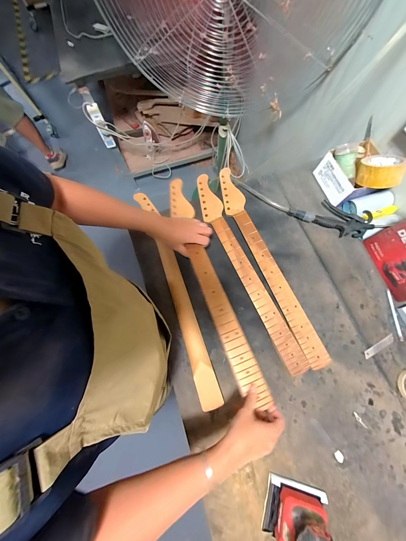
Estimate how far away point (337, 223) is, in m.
0.62
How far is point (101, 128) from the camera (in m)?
1.12
